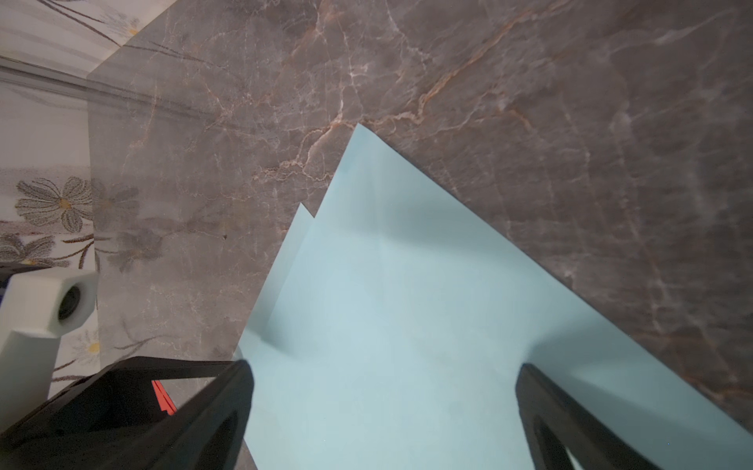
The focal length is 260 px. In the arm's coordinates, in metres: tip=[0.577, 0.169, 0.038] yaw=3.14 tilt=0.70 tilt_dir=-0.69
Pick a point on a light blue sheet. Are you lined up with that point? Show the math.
Light blue sheet: pixel (414, 312)
Where the gripper would land if it went straight down: (417, 347)
Error right in the image ≈ -0.001 m
Error up in the image ≈ 0.015 m
Image right, in the arm's axes = (cos(yaw), sin(yaw)) = (cos(3.14), sin(3.14)) = (-1.000, 0.002)
Image up, in the arm's axes = (-sin(yaw), cos(yaw)) = (-0.002, -1.000)
Move = error right × image right + error up × image up = -0.001 × (-1.000, 0.002) + 0.015 × (-0.002, -1.000) = (0.001, -0.015) m
Goal = tip + move = (0.577, 0.169) + (0.001, -0.015) = (0.578, 0.154) m
Length of the move = √(0.001² + (-0.015)²) = 0.015 m
Lined up (within 0.02 m)? 0.015 < 0.02, so yes
